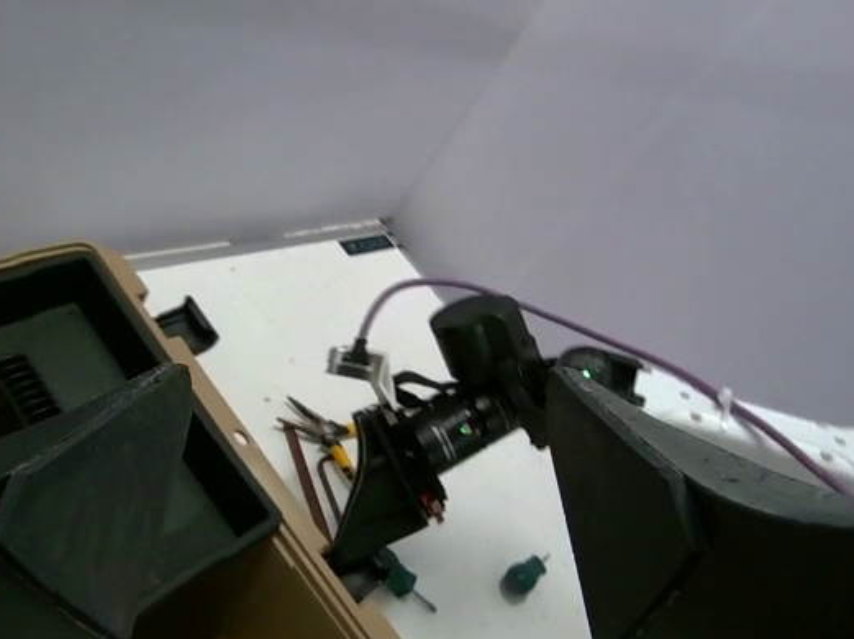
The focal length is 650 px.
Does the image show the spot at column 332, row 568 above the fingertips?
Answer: No.
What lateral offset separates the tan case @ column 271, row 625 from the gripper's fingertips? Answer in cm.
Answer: About 8 cm to the left.
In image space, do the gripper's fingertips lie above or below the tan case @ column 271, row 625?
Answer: The gripper's fingertips appear above the tan case @ column 271, row 625 in the frame.
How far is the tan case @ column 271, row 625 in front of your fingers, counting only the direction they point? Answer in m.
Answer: Looks like 0.04 m.
